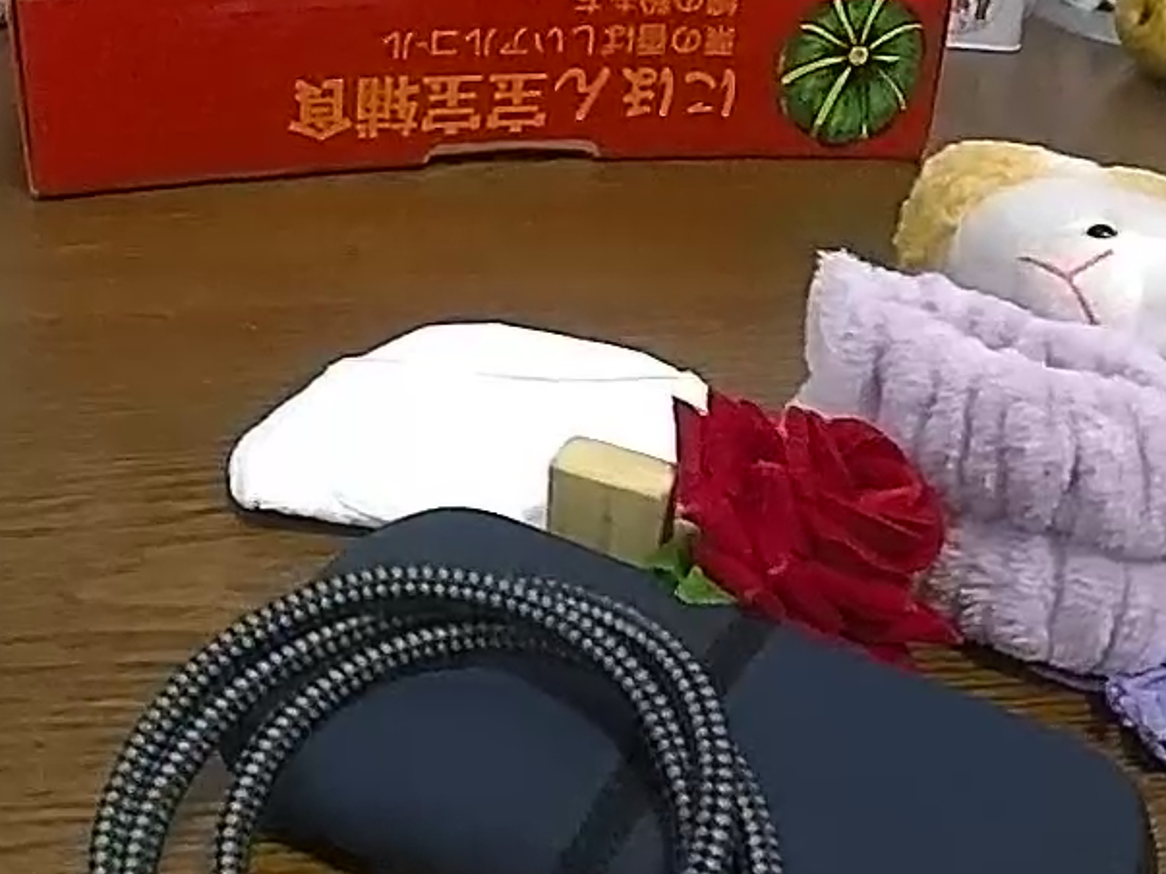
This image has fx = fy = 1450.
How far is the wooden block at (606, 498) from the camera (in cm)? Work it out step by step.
Actual size ≈ 2.3 cm
Edges: (550, 480), (671, 520)
Size in pixels = sqrt((671 - 550)^2 + (520 - 480)^2) = 127 px
Distance from the camera = focal length * actual size / size in pixels = 1450 * 2.3 / 127 = 26.3 cm
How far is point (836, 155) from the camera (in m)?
0.491
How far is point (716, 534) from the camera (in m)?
0.233
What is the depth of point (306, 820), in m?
0.212
